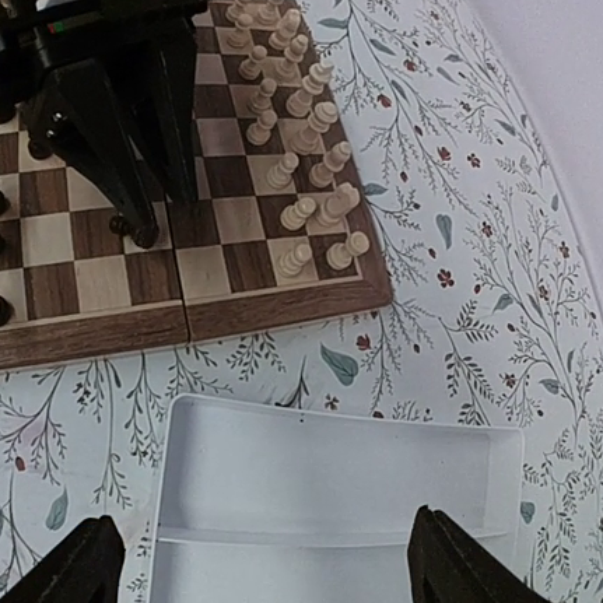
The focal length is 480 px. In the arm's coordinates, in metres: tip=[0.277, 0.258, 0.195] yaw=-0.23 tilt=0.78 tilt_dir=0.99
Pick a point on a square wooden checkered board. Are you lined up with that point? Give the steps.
Square wooden checkered board: at (91, 294)
Going straight down, the gripper lands at: (161, 471)
Offset right in the image ≈ -0.044 m
Offset up in the image ≈ 0.099 m
Image right, in the arm's axes = (cos(yaw), sin(yaw)) = (cos(-0.23), sin(-0.23)) = (0.974, -0.228)
Image up, in the arm's axes = (-sin(yaw), cos(yaw)) = (0.228, 0.974)
Move = offset right · image right + offset up · image up = -0.044 · (0.974, -0.228) + 0.099 · (0.228, 0.974) = (-0.020, 0.106) m
New position = tip + move = (0.277, 0.258) + (-0.020, 0.106) = (0.257, 0.364) m
Length of the move = √((-0.020)² + 0.106²) = 0.108 m
Lined up (within 0.02 m)? 0.108 ≥ 0.02, so no
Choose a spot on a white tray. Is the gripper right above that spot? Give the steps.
White tray: at (287, 507)
Going straight down, the gripper lands at: (161, 471)
Offset right in the image ≈ 0.078 m
Offset up in the image ≈ -0.025 m
Image right, in the arm's axes = (cos(yaw), sin(yaw)) = (cos(-0.23), sin(-0.23)) = (0.974, -0.228)
Image up, in the arm's axes = (-sin(yaw), cos(yaw)) = (0.228, 0.974)
Move = offset right · image right + offset up · image up = 0.078 · (0.974, -0.228) + (-0.025) · (0.228, 0.974) = (0.070, -0.042) m
New position = tip + move = (0.277, 0.258) + (0.070, -0.042) = (0.347, 0.216) m
Length of the move = √(0.070² + (-0.042)²) = 0.082 m
Lined up (within 0.02 m)? 0.082 ≥ 0.02, so no
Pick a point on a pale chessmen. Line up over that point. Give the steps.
Pale chessmen: at (343, 252)
Going straight down, the gripper lands at: (161, 471)
Offset right in the image ≈ 0.107 m
Offset up in the image ≈ 0.133 m
Image right, in the arm's axes = (cos(yaw), sin(yaw)) = (cos(-0.23), sin(-0.23)) = (0.974, -0.228)
Image up, in the arm's axes = (-sin(yaw), cos(yaw)) = (0.228, 0.974)
Move = offset right · image right + offset up · image up = 0.107 · (0.974, -0.228) + 0.133 · (0.228, 0.974) = (0.135, 0.105) m
New position = tip + move = (0.277, 0.258) + (0.135, 0.105) = (0.412, 0.363) m
Length of the move = √(0.135² + 0.105²) = 0.171 m
Lined up before moving (within 0.02 m)? 0.171 ≥ 0.02, so no
